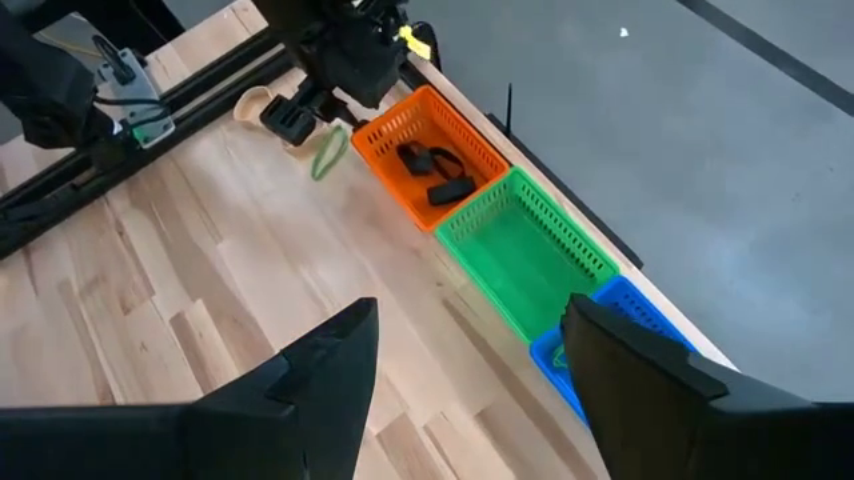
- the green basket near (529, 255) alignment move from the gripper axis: right 4 in / down 5 in
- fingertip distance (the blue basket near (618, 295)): 14 in
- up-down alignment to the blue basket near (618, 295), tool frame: down 5 in
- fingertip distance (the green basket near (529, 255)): 15 in
